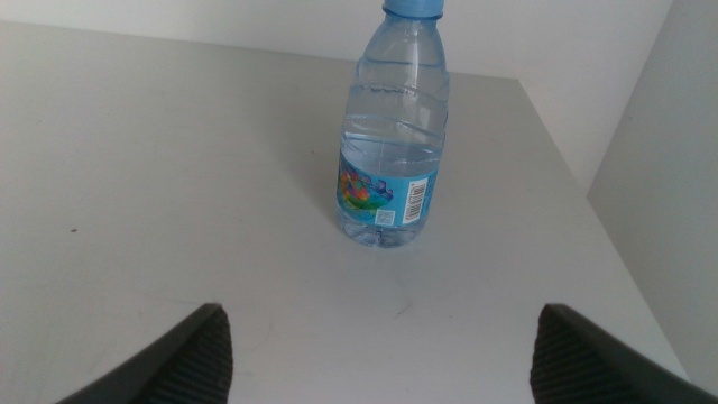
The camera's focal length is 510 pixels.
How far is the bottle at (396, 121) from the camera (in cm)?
30.6
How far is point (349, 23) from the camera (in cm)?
58.3
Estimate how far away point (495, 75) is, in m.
0.61
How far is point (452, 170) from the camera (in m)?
0.44
